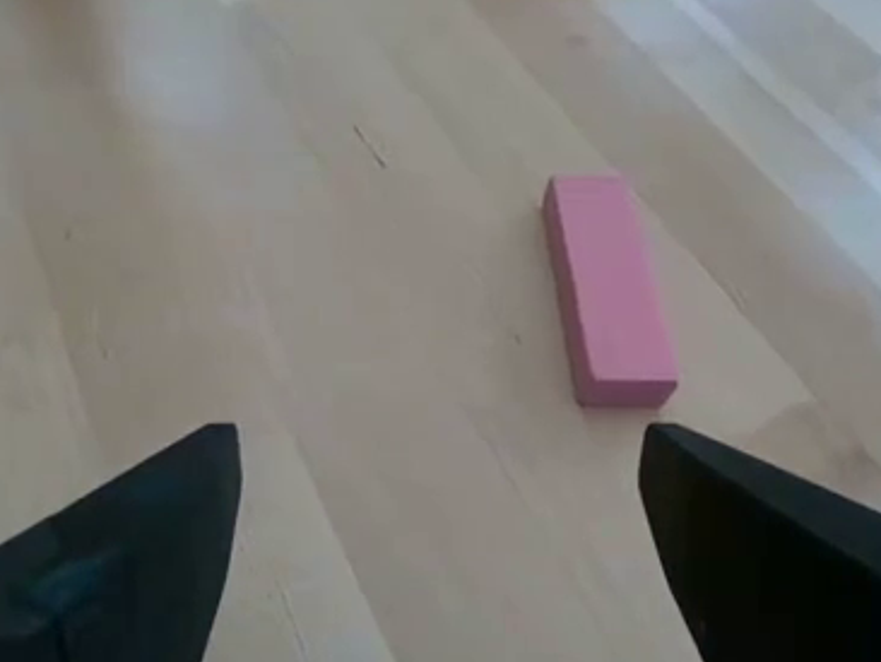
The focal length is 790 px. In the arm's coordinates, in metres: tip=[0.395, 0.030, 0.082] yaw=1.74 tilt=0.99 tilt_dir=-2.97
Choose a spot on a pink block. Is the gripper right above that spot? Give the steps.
Pink block: pixel (607, 297)
Where the gripper would land: (419, 639)
Offset right in the picture ≈ 0.055 m
Offset up in the picture ≈ 0.088 m
Picture right, in the arm's axes = (cos(yaw), sin(yaw)) = (cos(1.74), sin(1.74)) = (-0.168, 0.986)
Picture up, in the arm's axes = (-sin(yaw), cos(yaw)) = (-0.986, -0.168)
Move = offset right · picture right + offset up · picture up = 0.055 · (-0.168, 0.986) + 0.088 · (-0.986, -0.168) = (-0.096, 0.039) m
Goal = tip + move = (0.395, 0.030) + (-0.096, 0.039) = (0.299, 0.069) m
Length of the move = √((-0.096)² + 0.039²) = 0.104 m
Lined up (within 0.02 m)? 0.104 ≥ 0.02, so no
